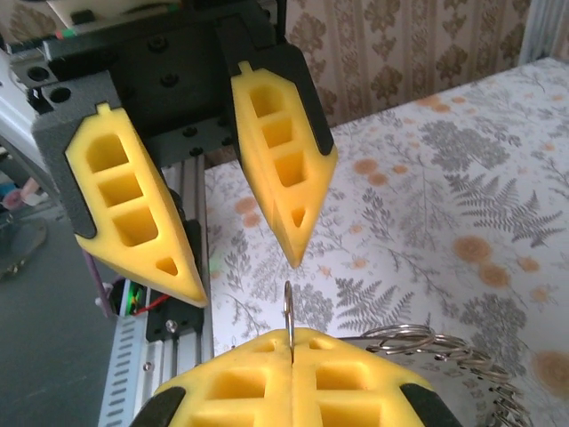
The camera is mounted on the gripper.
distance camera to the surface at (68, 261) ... 570 millimeters
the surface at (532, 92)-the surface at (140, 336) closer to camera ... the surface at (140, 336)
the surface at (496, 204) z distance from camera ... 443 millimeters
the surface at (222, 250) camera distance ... 504 millimeters
